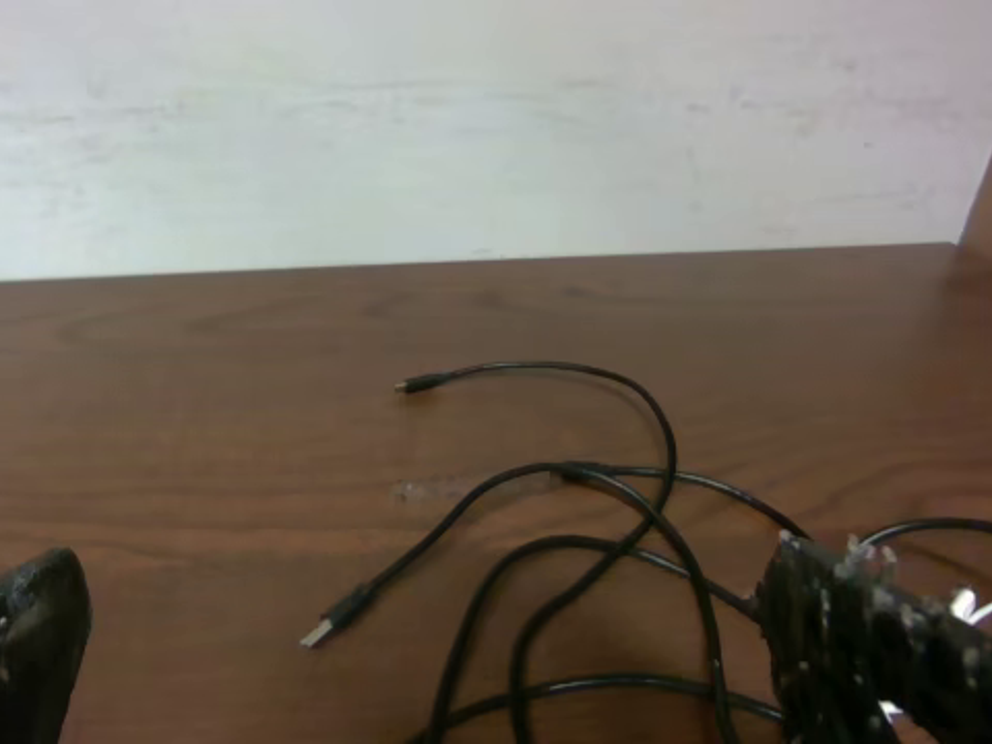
Where is the small plug at [350, 606] left-right relative to the gripper fingers, and how far? Don't use digits.

twenty-eight millimetres left

From this vantage point, how far off is the small plug at [350, 606]? Don't use digits.

two hundred ninety-two millimetres

